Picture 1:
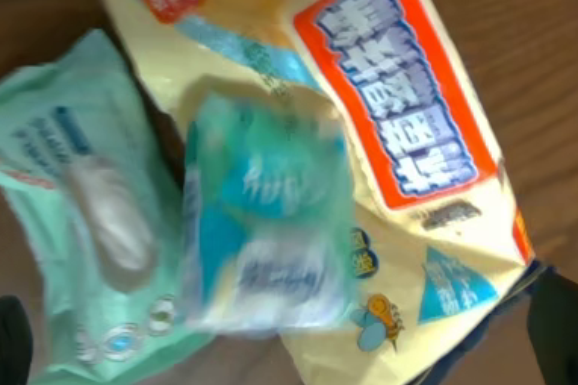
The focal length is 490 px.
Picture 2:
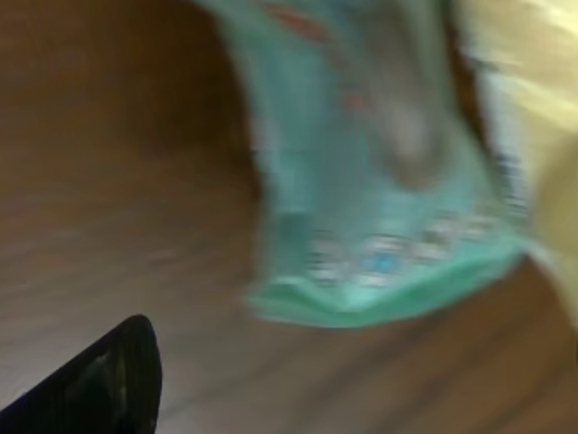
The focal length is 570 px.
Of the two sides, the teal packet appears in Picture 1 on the left.
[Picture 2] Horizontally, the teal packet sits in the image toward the right.
